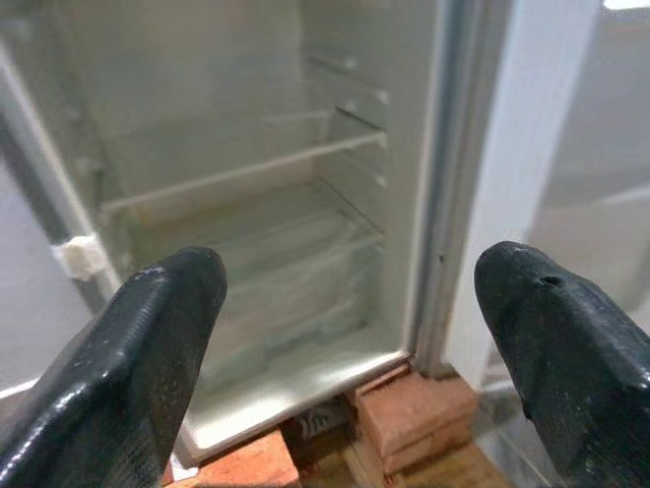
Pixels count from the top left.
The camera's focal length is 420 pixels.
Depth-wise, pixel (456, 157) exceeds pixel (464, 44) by 6.7 cm.
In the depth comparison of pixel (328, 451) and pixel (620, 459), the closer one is pixel (620, 459).
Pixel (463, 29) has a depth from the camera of 42.2 cm.
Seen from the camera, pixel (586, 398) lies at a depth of 6.3 cm.
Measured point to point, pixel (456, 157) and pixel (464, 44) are 12.4 cm apart.
